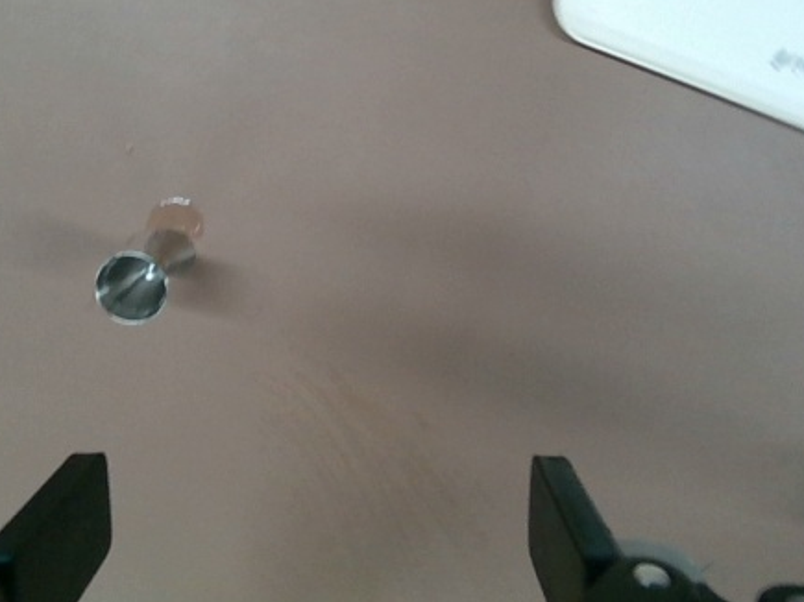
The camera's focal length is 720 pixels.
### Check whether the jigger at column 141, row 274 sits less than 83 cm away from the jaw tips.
Yes

